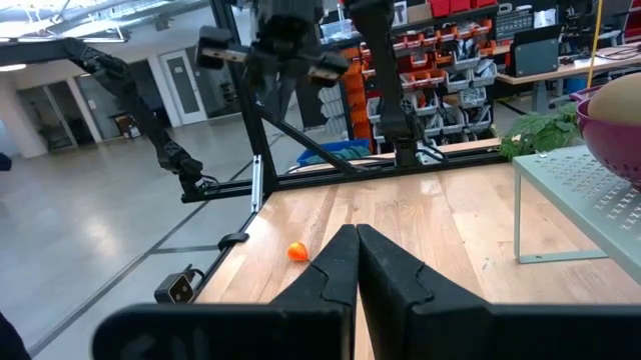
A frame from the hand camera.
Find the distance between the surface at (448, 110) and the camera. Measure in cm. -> 240.7 cm.
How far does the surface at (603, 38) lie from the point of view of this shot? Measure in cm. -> 305.1 cm.
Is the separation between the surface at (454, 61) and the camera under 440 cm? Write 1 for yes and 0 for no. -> 1
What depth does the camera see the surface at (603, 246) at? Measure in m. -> 0.232 m.
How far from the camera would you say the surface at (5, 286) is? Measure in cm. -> 242.8 cm.
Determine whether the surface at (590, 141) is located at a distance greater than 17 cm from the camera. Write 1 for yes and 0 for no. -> 1
